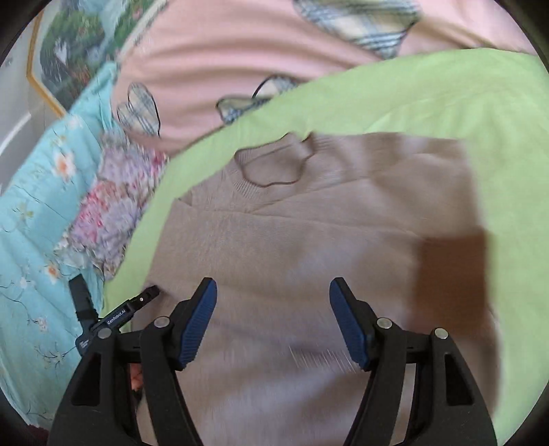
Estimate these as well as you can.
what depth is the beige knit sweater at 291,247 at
21.2 cm
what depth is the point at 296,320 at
16.5 cm
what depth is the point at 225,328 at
19.5 cm
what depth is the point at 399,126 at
20.5 cm
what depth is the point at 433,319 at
10.6 cm
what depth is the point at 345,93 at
27.3 cm
